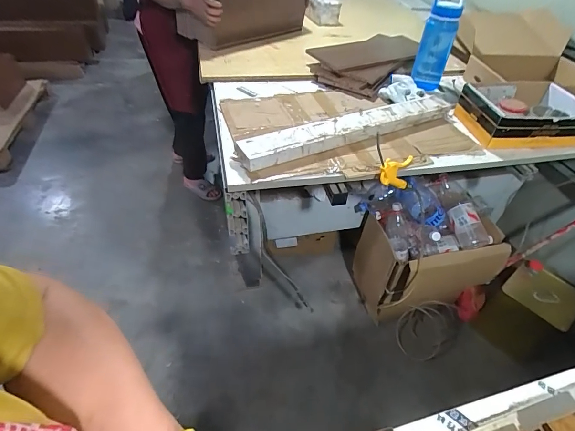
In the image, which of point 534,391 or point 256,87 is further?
point 256,87

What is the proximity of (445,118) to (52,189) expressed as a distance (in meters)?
2.37

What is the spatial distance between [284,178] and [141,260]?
1316 mm

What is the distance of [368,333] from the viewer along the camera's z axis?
4.817ft

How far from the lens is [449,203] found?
1.40m

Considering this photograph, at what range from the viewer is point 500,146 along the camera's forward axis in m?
0.93

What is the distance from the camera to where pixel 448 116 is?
1.03m

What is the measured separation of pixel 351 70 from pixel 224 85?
44.9 cm

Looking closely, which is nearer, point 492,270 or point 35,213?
point 492,270

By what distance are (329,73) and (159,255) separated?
127.6 cm

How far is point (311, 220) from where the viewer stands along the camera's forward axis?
1379 millimetres

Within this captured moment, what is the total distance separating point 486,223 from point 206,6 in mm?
1384

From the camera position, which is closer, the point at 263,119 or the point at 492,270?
the point at 263,119

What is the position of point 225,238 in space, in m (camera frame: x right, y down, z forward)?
(-0.340, 0.126, 1.902)

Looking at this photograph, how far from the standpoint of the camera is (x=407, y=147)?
3.146 ft

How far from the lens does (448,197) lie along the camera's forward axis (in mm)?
1365

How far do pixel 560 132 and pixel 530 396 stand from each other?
0.76m

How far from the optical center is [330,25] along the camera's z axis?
168.4cm

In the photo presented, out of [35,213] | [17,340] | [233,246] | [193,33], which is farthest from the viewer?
[35,213]

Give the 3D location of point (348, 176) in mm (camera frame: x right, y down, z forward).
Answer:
(147, -95, 824)

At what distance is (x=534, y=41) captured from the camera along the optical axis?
1.23 metres

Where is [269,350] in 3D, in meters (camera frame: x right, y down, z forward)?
(-0.072, 0.562, 1.426)

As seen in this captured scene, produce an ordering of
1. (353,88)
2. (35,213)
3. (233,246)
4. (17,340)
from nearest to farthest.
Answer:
(17,340), (233,246), (353,88), (35,213)
